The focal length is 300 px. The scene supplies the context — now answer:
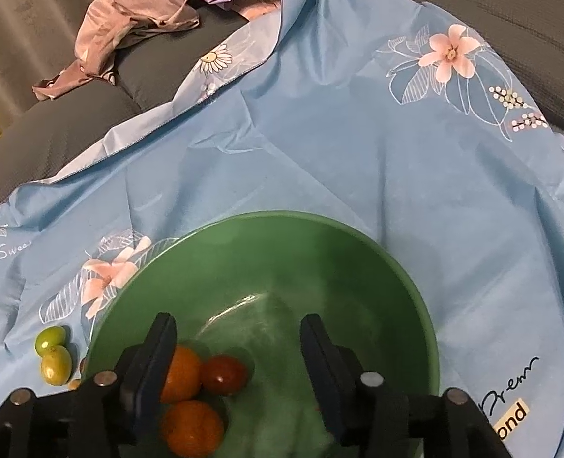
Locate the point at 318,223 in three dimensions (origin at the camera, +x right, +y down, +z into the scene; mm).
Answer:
(22, -3, 178)

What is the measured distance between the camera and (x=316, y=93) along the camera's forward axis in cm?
46.4

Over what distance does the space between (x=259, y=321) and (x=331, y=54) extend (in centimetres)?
46.5

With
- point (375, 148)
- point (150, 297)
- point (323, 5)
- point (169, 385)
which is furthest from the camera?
point (323, 5)

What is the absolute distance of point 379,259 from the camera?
150mm

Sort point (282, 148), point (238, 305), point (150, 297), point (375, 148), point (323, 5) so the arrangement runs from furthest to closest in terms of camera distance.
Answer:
point (323, 5) > point (282, 148) > point (375, 148) > point (238, 305) > point (150, 297)

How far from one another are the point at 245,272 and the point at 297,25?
452 mm

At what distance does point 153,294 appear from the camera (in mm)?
200

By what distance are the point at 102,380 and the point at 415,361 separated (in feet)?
0.42

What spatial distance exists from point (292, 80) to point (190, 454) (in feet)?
1.69

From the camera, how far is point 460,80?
341 millimetres

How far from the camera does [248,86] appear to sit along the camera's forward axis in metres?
0.44

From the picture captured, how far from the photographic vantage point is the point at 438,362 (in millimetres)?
105

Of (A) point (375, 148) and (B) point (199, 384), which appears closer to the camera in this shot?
(B) point (199, 384)

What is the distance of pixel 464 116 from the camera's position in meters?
0.33

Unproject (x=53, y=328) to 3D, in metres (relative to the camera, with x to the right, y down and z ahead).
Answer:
(-0.250, 0.109, 0.250)

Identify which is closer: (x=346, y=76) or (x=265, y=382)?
(x=265, y=382)

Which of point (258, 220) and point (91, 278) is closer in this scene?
point (258, 220)

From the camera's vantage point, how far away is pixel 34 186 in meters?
0.41

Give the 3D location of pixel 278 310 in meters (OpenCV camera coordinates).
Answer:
(-0.002, 0.062, 0.225)

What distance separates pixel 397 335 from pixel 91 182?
55.0 cm

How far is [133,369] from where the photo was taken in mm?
74

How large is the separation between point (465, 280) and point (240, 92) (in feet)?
1.27
